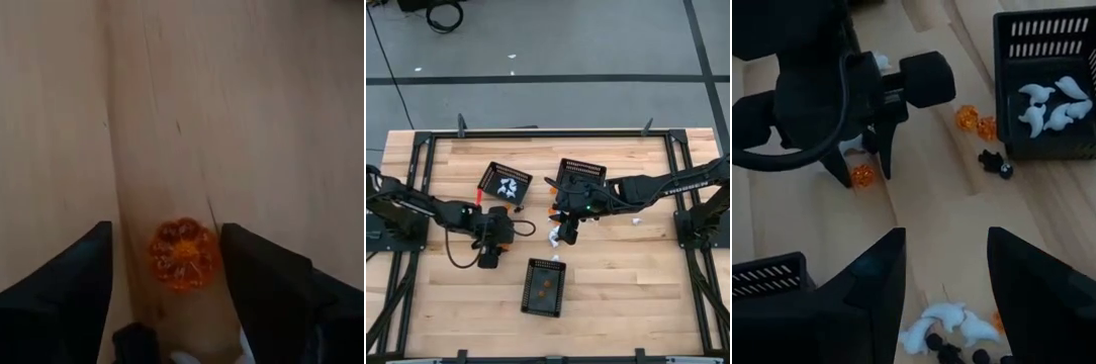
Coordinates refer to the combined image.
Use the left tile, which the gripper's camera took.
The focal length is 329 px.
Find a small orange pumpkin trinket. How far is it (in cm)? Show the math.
Pixel: (183, 254)
Endpoints: (174, 221), (192, 289)
Apparent size = sqrt((192 - 174)**2 + (289 - 221)**2) = 70 px
Real size ~ 2.2 cm
Distance from the camera = focal length * real size / apparent size = 329 * 2.2 / 70 = 10.3 cm
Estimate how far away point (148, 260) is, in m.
0.101
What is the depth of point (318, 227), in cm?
10.3
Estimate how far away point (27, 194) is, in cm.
10.1
